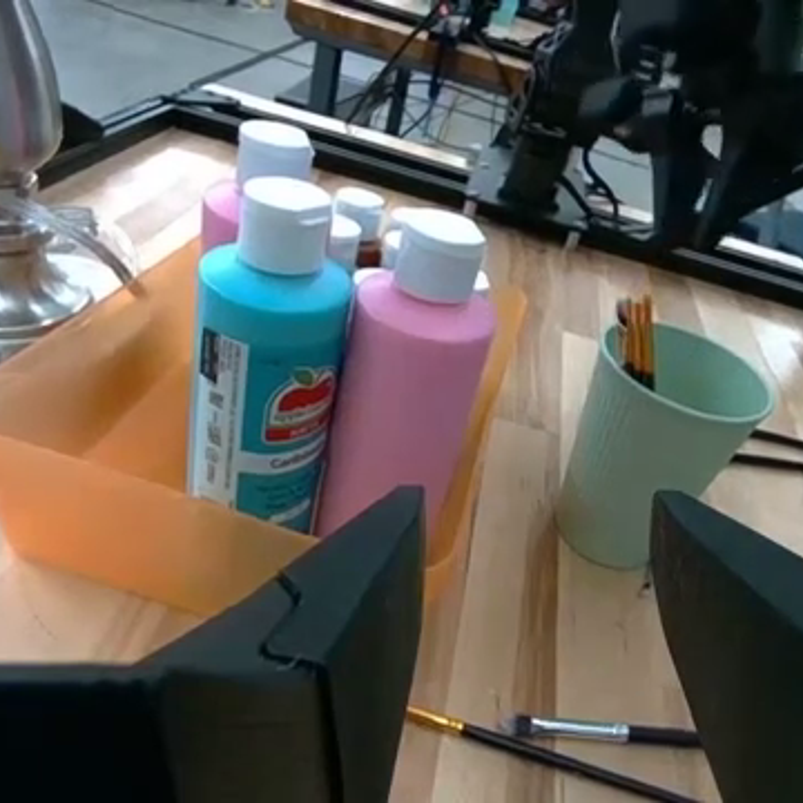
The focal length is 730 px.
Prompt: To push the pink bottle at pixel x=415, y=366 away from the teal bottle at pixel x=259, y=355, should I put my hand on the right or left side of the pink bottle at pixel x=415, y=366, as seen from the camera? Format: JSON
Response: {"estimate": "left"}

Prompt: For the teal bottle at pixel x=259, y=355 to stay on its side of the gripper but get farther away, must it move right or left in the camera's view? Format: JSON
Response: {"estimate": "left"}

